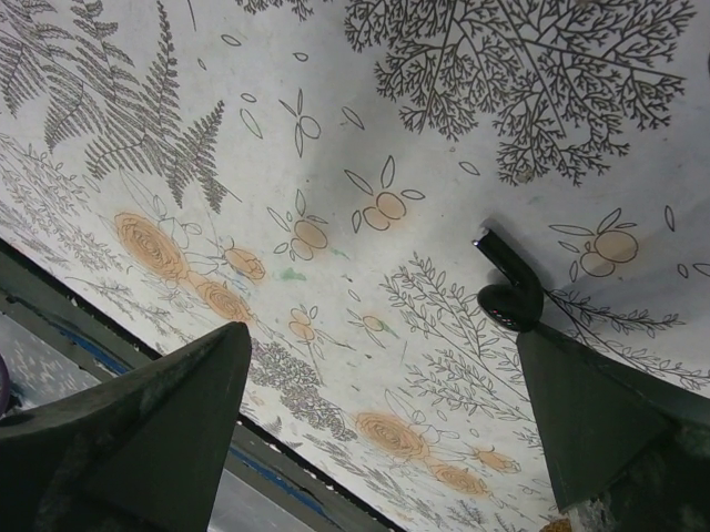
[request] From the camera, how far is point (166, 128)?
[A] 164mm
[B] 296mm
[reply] [A] 164mm
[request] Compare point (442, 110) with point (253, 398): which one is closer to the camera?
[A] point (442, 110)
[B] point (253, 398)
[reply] [A] point (442, 110)
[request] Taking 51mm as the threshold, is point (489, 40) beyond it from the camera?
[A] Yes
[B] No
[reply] [A] Yes
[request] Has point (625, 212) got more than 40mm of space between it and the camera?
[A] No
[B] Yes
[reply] [B] Yes
